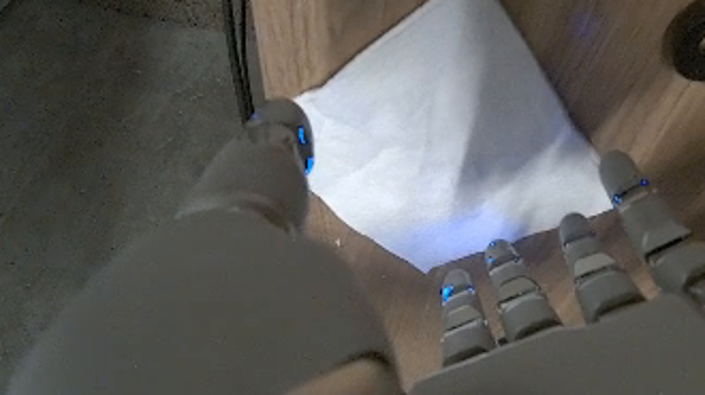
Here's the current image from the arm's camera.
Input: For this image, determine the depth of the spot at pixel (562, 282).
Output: 1.1ft
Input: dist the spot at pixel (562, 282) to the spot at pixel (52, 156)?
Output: 4.1ft
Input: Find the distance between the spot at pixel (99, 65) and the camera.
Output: 4.7ft
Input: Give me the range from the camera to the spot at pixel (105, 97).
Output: 4.5ft
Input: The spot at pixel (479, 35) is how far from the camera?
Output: 0.6ft
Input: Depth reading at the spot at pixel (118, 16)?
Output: 5.0ft
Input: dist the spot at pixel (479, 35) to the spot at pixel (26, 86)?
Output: 4.7ft
